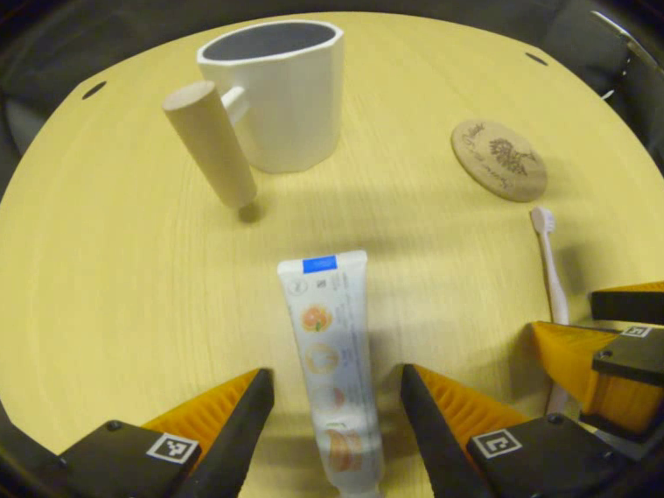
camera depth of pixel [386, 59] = 25.6 cm
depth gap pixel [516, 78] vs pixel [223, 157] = 14.7 cm
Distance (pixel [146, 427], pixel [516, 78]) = 53.7 cm
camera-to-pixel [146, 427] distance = 6.7 cm
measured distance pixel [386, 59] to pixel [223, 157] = 28.2 cm
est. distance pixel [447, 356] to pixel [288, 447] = 11.9 cm
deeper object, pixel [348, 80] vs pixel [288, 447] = Pixel [348, 80]
